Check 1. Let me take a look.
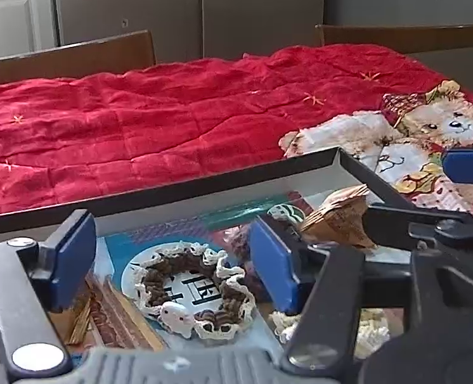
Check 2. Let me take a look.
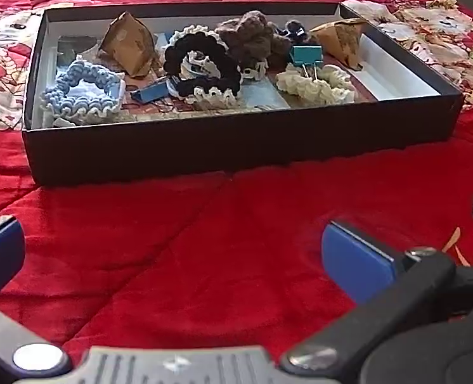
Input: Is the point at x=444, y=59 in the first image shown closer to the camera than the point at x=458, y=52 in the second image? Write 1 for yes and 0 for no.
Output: 0
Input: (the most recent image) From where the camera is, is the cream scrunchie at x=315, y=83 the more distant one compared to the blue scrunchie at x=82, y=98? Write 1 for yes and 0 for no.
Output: 1
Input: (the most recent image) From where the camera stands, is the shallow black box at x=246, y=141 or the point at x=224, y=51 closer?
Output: shallow black box at x=246, y=141
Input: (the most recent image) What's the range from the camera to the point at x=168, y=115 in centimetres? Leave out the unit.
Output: 33.8
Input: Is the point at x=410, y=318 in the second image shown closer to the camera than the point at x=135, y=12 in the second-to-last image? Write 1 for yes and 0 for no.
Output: 1
